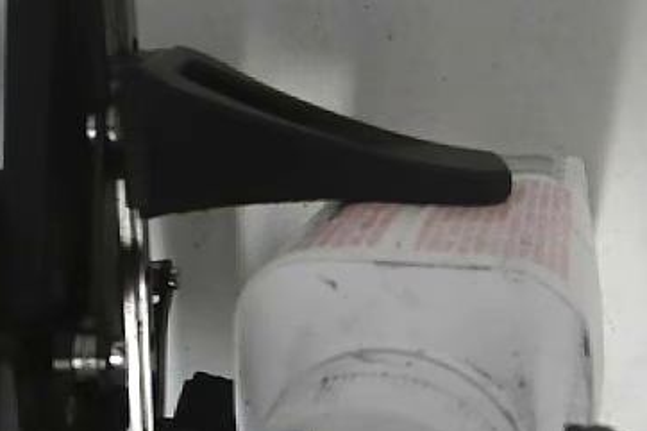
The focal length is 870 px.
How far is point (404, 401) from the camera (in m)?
0.11
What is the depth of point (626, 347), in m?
0.23
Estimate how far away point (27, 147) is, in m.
0.15
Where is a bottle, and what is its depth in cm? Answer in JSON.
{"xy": [417, 349], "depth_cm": 12.3}
